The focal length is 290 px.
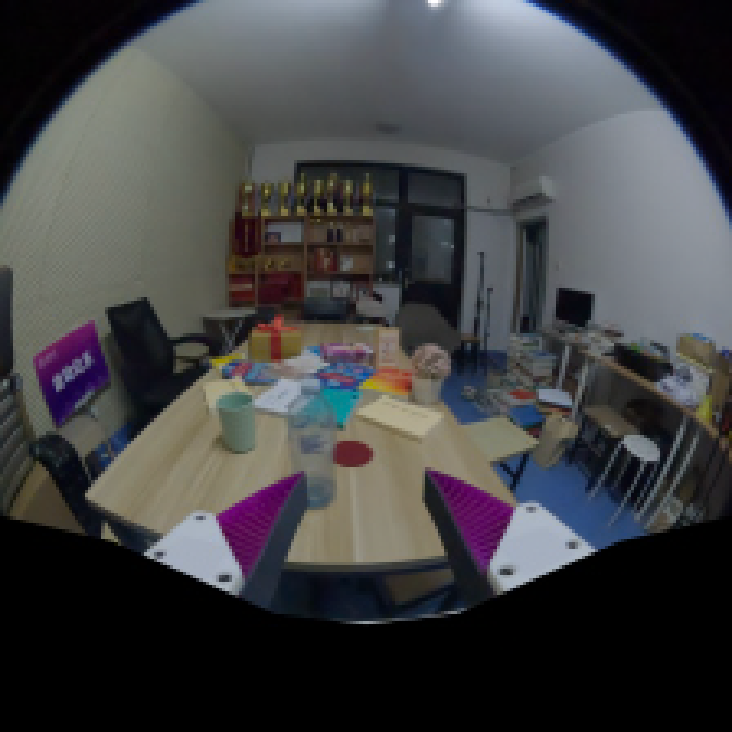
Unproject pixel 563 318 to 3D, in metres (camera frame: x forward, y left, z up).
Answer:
(2.495, -2.094, 0.490)

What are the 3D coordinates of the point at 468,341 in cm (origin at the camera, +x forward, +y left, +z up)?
(359.7, -133.1, 30.2)

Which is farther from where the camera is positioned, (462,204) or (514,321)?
(514,321)

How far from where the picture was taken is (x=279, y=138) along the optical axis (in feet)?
9.037

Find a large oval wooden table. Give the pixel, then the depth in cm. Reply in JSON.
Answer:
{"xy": [393, 491], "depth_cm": 47.2}

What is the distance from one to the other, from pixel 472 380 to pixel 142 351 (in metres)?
3.269

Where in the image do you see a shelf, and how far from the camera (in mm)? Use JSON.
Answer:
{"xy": [302, 236], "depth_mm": 3158}

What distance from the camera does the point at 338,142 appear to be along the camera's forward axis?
2.955 meters

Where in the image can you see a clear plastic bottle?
[315, 478]

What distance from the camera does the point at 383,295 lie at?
3.638 m

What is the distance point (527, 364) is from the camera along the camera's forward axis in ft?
7.419

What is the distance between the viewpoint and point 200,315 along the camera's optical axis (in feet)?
8.769

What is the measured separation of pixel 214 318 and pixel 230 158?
2.022 meters

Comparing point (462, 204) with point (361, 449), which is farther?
point (462, 204)

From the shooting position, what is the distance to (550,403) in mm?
1899

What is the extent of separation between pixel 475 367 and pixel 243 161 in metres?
4.218

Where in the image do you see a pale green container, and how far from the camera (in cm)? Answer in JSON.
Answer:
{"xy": [236, 423], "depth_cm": 51.3}

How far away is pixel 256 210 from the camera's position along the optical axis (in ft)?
9.998

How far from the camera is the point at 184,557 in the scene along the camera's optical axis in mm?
61

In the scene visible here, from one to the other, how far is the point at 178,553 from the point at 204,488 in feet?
1.467

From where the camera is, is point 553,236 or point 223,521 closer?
point 223,521
